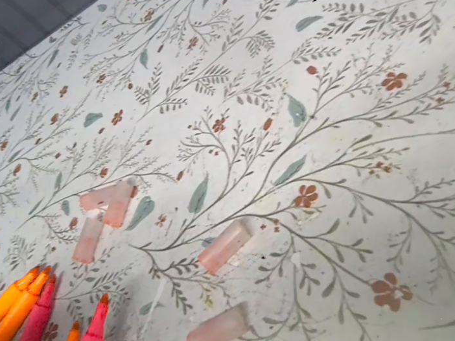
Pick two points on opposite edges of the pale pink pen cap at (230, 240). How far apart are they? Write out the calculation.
Actual size ≈ 4.0 cm
Edge pixels: (205, 266), (248, 223)
Size in the image = sqrt((248 - 205)^2 + (266 - 223)^2) = 61 px
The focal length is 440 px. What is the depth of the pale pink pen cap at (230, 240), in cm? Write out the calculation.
Distance from the camera = focal length * actual size / size in the image = 440 * 4.0 / 61 = 28.9 cm
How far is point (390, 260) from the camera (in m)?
0.233
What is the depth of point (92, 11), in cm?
61.9
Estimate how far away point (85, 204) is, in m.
0.408
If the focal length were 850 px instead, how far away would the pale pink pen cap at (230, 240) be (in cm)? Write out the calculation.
Distance from the camera = focal length * actual size / size in the image = 850 * 4.0 / 61 = 55.7 cm
